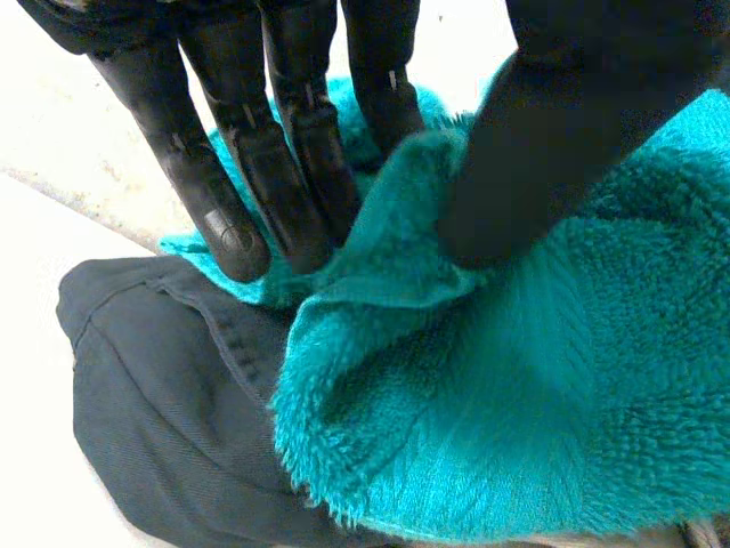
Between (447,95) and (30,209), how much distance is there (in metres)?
0.416

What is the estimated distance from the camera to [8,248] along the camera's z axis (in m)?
0.341

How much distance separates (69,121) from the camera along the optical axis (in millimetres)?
418

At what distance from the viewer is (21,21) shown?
397 millimetres

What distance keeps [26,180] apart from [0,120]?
56 millimetres

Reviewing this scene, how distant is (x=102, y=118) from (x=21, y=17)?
0.102m

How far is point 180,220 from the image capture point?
0.451m

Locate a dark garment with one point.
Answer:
(149, 389)

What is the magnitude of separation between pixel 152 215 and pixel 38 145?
0.383 ft

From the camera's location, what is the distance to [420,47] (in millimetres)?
462

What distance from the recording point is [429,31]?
0.460 m

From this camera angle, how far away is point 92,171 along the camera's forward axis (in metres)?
0.429

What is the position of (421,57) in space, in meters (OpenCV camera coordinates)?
(0.058, -0.229, 0.464)

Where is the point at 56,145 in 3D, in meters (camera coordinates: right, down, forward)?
(-0.293, -0.125, 0.420)

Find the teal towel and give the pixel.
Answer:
(513, 389)

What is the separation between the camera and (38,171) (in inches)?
16.58
